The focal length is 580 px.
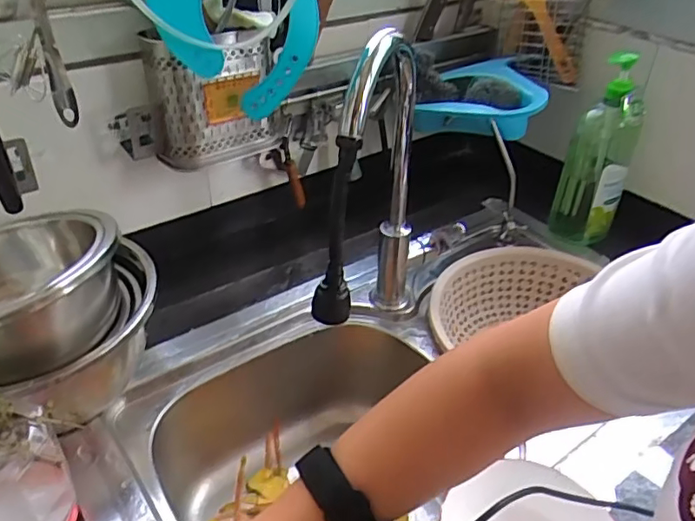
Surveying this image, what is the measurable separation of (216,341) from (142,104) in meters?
0.33

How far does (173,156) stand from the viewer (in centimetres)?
75.7

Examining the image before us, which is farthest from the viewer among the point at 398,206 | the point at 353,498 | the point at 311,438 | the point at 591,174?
the point at 591,174

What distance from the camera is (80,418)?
0.64 metres

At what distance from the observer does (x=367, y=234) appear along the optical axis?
3.201 ft

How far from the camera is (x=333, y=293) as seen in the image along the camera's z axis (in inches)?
22.48

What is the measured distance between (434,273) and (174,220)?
1.353ft

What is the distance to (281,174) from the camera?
979mm

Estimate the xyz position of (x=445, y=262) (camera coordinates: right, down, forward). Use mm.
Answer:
(155, 3, 924)

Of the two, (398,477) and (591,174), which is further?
(591,174)

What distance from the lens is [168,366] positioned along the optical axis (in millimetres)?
729

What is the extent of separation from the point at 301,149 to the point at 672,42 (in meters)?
0.61

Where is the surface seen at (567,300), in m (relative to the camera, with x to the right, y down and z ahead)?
(0.127, 0.023, 0.335)

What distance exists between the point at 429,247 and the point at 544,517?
399mm

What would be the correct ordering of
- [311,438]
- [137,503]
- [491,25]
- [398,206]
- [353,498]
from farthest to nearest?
1. [491,25]
2. [311,438]
3. [398,206]
4. [137,503]
5. [353,498]

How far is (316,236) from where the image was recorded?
1012 mm

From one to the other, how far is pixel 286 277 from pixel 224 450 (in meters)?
0.27

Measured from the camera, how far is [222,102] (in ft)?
2.47

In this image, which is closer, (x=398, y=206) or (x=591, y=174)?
(x=398, y=206)

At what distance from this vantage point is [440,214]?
1.08 m

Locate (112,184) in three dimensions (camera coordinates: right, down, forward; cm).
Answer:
(-33.2, -10.7, 82.3)

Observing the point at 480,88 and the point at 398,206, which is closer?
the point at 398,206

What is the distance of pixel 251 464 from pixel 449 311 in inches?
14.73
